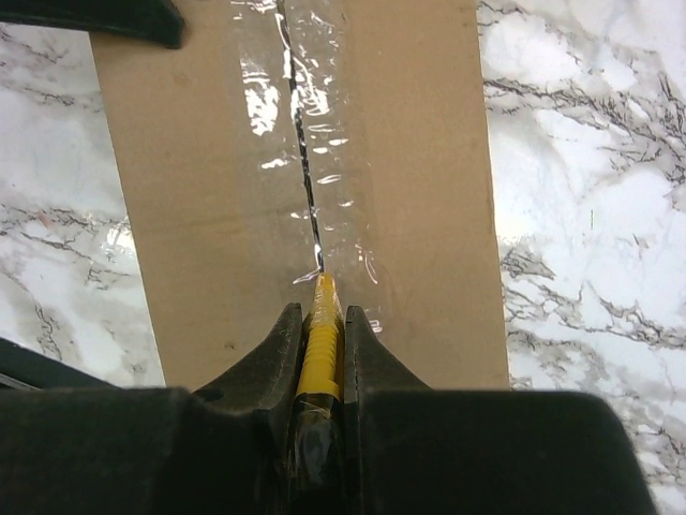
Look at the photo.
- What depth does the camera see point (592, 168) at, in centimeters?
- 29.1 centimeters.
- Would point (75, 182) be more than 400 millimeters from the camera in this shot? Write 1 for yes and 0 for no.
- 0
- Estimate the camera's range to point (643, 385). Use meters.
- 0.315 meters.
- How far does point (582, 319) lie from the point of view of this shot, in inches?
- 12.0 inches.
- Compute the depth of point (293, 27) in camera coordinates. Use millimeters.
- 174 millimeters.
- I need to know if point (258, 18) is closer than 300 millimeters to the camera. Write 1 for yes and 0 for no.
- 1
